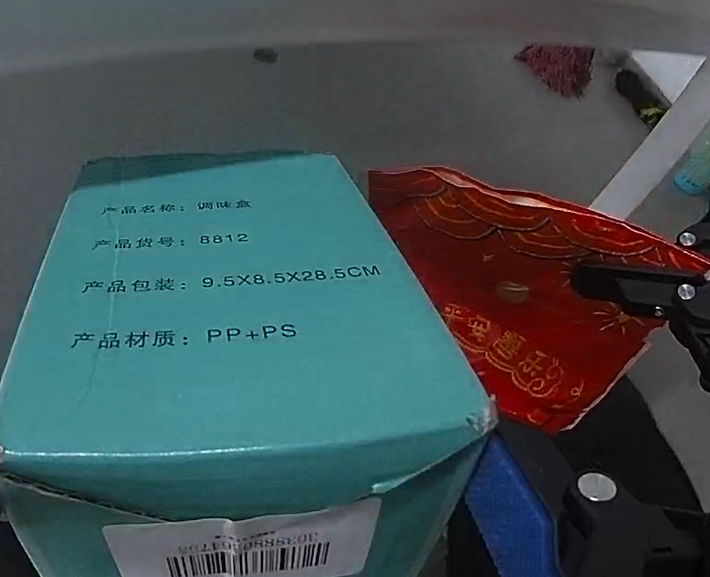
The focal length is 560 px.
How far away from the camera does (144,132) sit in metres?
1.017

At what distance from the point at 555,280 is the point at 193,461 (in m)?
0.190

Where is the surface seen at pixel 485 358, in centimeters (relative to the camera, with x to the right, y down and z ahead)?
(6.7, 3.6, 27.9)

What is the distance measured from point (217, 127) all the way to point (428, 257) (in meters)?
0.948

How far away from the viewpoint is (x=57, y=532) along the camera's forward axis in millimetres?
81

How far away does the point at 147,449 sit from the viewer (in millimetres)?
76

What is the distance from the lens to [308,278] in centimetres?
11.4

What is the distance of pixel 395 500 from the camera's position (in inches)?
3.77

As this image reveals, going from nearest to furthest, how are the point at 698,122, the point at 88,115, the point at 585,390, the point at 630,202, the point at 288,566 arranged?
the point at 288,566, the point at 585,390, the point at 698,122, the point at 630,202, the point at 88,115

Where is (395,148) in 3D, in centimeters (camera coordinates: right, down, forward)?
(9.3, -29.9, 119.7)

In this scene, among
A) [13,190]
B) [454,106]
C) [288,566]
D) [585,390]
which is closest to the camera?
[288,566]

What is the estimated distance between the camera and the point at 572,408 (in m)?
0.278

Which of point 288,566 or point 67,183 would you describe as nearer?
point 288,566

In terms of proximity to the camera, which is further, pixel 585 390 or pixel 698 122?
pixel 698 122

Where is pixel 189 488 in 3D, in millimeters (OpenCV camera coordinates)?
(-24, 31, 80)

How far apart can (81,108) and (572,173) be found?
117.6 centimetres

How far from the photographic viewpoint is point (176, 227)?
123mm

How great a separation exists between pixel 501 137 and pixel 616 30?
116.6 centimetres

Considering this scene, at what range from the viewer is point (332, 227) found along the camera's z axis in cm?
13.1

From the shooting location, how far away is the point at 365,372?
0.312 ft

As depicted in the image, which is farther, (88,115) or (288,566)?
(88,115)

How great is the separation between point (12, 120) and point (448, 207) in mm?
1046

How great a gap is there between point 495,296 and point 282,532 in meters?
0.179
